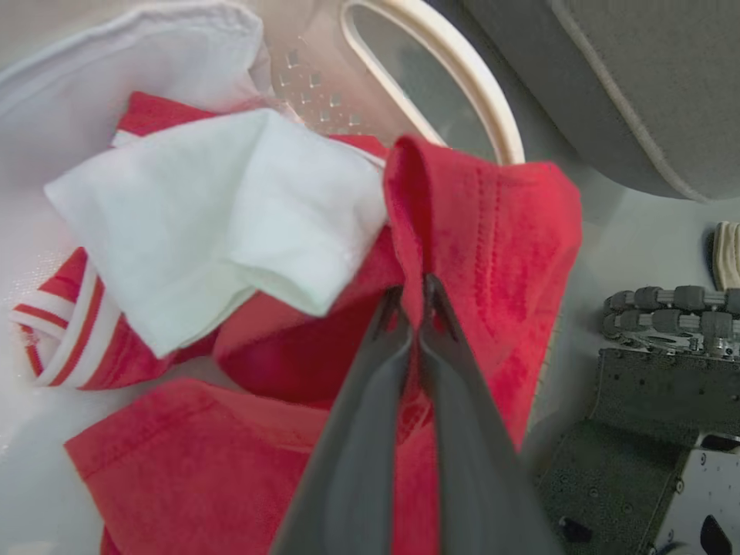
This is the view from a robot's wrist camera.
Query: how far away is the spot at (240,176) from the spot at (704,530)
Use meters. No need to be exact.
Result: 0.37 meters.
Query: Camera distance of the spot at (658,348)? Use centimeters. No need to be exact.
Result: 34 centimeters.
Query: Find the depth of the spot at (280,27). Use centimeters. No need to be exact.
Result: 16 centimeters.
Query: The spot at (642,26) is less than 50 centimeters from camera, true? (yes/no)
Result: Yes.
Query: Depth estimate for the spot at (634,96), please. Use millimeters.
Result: 249 millimeters.
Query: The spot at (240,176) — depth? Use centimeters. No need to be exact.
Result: 11 centimeters.
